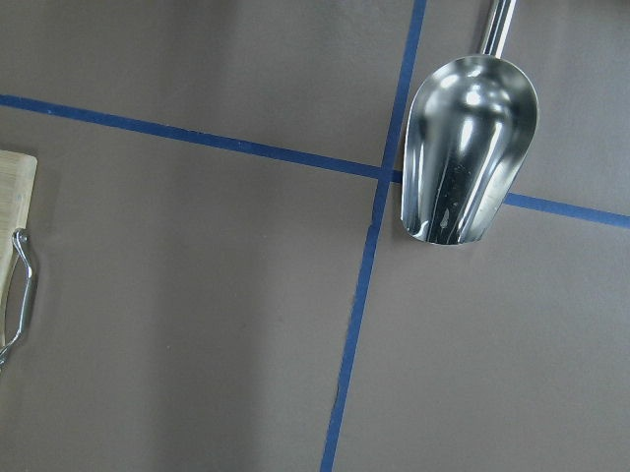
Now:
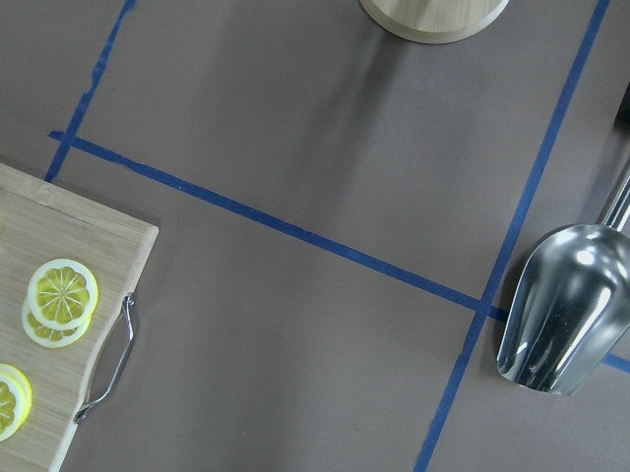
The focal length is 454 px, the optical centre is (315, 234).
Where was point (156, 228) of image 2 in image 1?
[31, 158]
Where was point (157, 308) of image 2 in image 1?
[54, 240]
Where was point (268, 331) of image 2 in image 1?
[172, 241]
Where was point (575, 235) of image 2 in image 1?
[458, 76]
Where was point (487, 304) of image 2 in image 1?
[388, 169]
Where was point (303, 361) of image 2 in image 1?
[214, 263]
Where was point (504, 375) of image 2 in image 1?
[415, 236]
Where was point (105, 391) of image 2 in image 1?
[17, 332]
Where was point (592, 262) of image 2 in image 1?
[479, 100]
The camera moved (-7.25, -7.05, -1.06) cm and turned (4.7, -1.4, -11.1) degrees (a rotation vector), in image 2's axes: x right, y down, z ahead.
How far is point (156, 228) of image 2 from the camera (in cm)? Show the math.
In image 1: (31, 158)
Lens distortion: small
Corrected for the turn = (31, 158) rotated by (-4.7, 1.4, 11.1) degrees = (66, 146)
Disparity in x = 66 - 156 = -90 px
Pixels from centre = 66 - 315 = -249 px
Depth = (focal length · move right - pixels from centre · move ahead) / disparity = (454 · (-7.25) - (-249) · (-1.06)) / (-90) = (-3291.5 - 263.94) / (-90) = -3555.44 / (-90) = 39.5 cm
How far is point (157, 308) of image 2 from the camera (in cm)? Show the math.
In image 1: (54, 240)
Lens distortion: small
Corrected for the turn = (54, 240) rotated by (-4.7, 1.4, 11.1) degrees = (69, 228)
Disparity in x = 69 - 157 = -88 px
Pixels from centre = 69 - 315 = -246 px
Depth = (focal length · move right - pixels from centre · move ahead) / disparity = (454 · (-7.25) - (-246) · (-1.06)) / (-88) = (-3291.5 - 260.76) / (-88) = -3552.26 / (-88) = 40.4 cm
